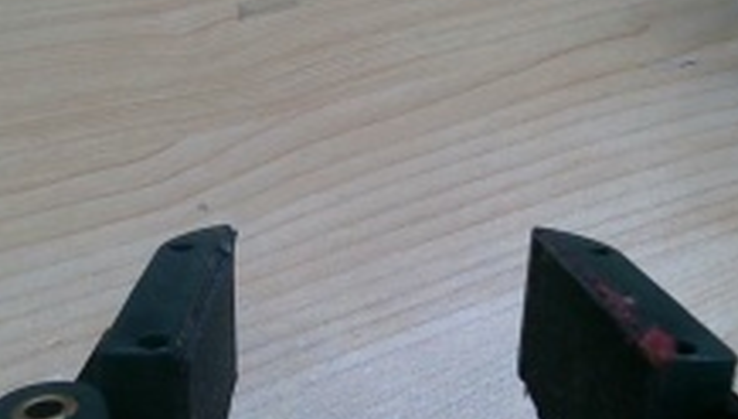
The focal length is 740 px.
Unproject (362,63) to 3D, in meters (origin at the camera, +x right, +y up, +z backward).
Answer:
(-0.003, 0.043, -0.221)

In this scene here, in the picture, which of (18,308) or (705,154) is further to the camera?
(705,154)

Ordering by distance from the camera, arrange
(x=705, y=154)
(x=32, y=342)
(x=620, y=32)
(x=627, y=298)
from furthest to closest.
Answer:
(x=620, y=32) > (x=705, y=154) > (x=32, y=342) > (x=627, y=298)

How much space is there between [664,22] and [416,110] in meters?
0.10

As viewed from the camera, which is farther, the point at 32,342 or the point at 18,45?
the point at 18,45

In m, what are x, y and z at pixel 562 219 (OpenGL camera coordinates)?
(0.046, -0.003, -0.181)

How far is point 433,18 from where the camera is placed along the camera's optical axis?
0.24 meters

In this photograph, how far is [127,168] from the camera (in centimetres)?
18.0

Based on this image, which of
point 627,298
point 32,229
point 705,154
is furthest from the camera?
point 705,154

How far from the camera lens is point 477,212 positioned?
18.0 centimetres

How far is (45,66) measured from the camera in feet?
0.68

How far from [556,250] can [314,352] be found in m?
0.07

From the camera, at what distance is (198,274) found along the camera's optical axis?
86 millimetres

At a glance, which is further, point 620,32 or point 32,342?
point 620,32

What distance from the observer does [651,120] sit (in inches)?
8.35

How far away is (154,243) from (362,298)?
4.9 cm

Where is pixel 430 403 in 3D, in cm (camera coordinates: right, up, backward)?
(1.2, -3.8, -14.2)

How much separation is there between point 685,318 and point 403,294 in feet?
0.28

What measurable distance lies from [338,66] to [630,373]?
6.27 inches

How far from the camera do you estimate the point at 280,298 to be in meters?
0.16

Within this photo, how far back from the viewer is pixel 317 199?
0.588 feet

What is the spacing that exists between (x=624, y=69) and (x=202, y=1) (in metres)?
0.13

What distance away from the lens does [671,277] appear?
17.1 cm
